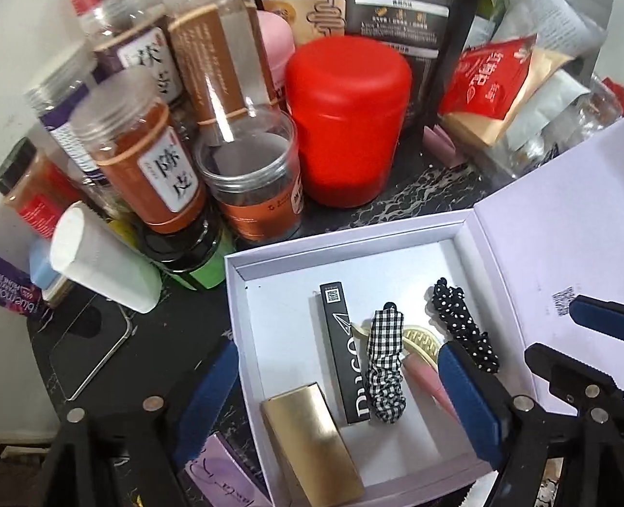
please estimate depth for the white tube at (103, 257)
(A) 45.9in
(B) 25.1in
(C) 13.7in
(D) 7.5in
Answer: (D)
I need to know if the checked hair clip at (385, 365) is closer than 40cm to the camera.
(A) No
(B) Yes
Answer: (B)
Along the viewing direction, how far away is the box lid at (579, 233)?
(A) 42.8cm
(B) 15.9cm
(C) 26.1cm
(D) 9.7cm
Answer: (B)
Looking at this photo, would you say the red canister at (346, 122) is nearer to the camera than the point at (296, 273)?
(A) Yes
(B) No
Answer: (A)
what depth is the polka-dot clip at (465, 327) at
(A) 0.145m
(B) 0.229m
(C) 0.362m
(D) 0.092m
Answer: (B)
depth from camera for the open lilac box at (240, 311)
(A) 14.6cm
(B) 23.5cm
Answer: (B)
